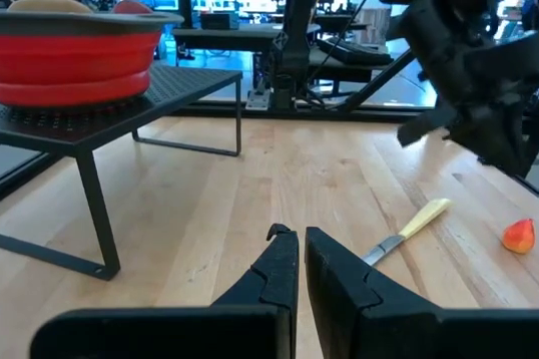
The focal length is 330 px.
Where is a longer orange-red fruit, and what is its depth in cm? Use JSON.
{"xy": [518, 238], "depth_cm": 33.7}
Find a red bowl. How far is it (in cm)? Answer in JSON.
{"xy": [72, 61], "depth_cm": 25.1}
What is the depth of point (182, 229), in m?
0.37
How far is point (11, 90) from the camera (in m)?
0.26
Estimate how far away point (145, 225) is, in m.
0.38
